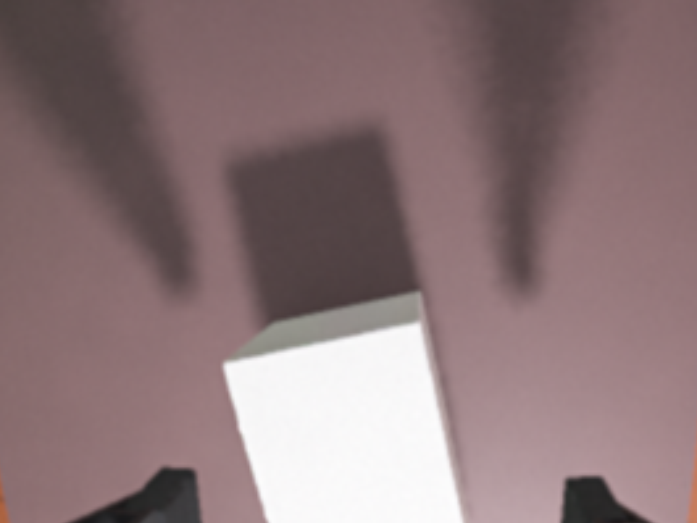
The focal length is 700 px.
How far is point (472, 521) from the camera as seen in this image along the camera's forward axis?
182mm

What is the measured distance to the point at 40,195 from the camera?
0.188 m

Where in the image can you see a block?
(359, 474)

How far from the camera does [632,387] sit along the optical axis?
174 millimetres

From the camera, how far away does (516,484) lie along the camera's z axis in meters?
0.180

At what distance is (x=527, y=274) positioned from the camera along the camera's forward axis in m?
0.175

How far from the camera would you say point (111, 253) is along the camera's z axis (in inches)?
7.37

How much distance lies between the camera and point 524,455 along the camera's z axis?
17.9 centimetres
